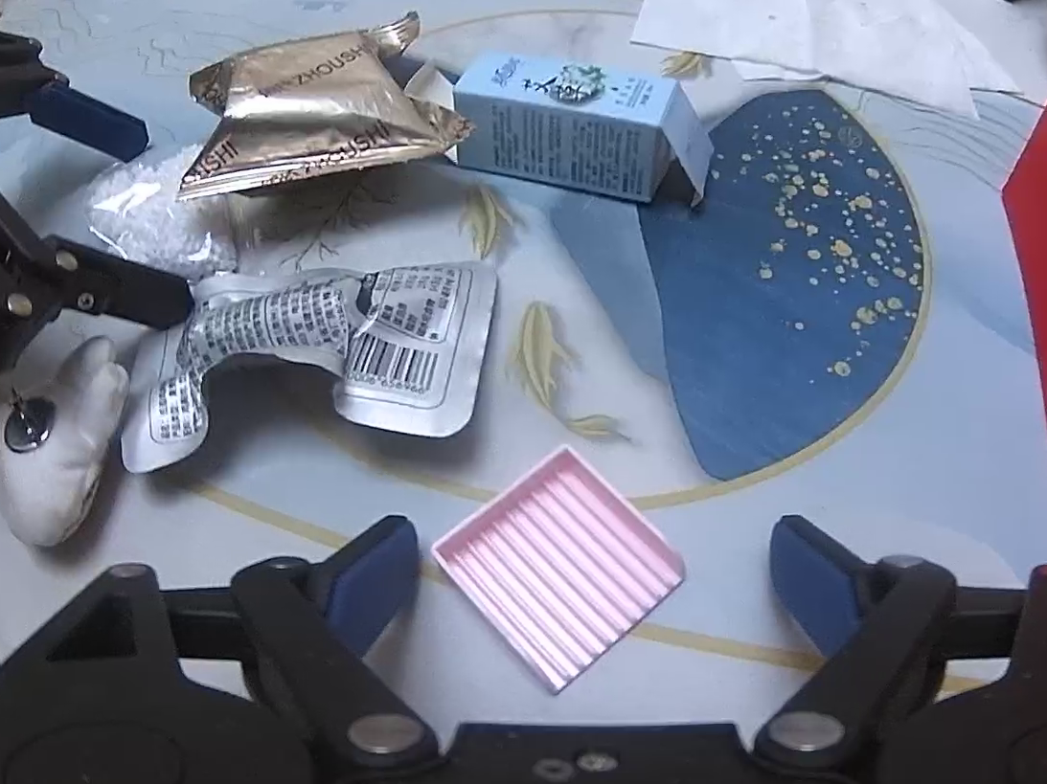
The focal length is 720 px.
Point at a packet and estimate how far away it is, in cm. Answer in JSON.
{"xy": [313, 106], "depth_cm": 20.5}
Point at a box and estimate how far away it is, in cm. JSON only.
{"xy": [563, 123], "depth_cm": 21.9}
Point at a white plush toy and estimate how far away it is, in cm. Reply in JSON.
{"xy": [47, 452], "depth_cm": 14.2}
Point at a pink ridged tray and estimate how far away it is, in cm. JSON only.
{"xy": [557, 560], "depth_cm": 16.1}
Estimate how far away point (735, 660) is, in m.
0.153
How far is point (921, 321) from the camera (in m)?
0.215
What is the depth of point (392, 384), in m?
0.171
